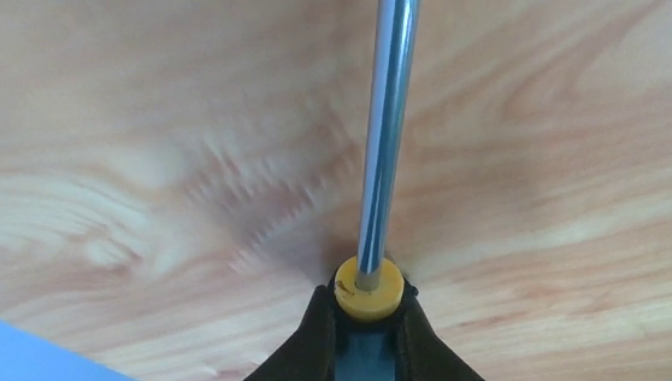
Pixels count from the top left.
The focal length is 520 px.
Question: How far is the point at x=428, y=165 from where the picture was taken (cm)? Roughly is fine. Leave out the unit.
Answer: 11

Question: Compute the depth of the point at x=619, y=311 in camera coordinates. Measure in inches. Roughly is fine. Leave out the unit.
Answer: 6

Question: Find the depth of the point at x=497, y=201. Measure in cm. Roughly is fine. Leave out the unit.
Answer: 12

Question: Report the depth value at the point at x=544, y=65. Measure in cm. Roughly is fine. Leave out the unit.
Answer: 9

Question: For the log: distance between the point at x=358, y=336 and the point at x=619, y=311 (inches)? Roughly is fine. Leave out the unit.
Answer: 4

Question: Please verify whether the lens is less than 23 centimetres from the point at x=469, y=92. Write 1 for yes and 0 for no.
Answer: 1

